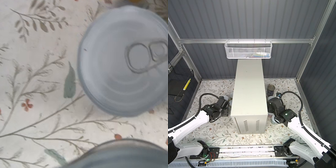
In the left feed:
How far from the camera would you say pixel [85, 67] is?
6.1 inches.

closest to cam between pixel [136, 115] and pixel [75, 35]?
Pixel [136, 115].

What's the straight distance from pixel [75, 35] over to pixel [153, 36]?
4.0 inches.

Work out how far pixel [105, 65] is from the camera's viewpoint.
5.9 inches.

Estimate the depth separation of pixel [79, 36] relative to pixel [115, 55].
2.9 inches.

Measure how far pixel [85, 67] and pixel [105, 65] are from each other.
0.6 inches.

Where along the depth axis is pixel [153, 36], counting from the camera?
5.5 inches.

